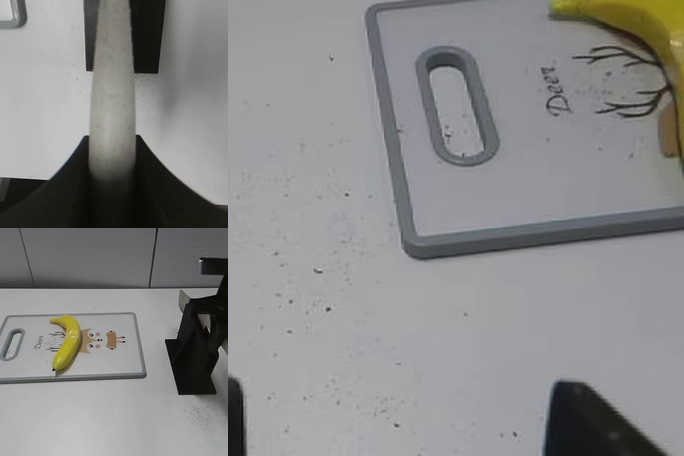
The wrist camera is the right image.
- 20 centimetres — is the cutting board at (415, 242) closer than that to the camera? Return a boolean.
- false
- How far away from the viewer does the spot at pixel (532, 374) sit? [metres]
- 0.370 metres
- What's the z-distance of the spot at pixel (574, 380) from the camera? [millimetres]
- 369 millimetres
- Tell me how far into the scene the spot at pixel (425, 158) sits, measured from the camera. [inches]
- 17.8 inches
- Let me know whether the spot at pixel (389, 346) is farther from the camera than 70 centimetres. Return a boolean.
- false
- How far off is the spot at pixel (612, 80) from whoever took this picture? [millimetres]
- 495 millimetres
